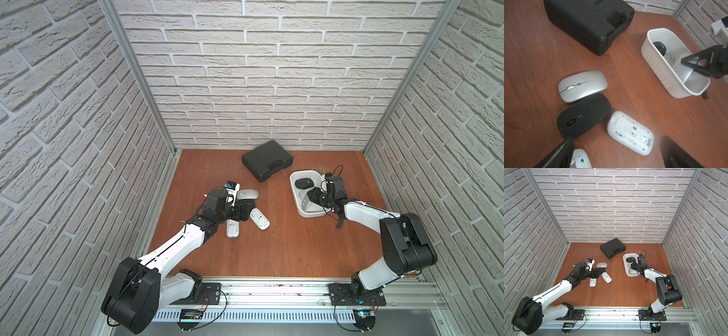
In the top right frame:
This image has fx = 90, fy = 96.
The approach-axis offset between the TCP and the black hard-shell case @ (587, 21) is 8.7 in.
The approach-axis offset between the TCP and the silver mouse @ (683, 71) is 9.8 in.
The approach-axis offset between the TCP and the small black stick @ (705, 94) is 10.1 in.
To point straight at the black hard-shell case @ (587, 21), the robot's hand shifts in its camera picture up.
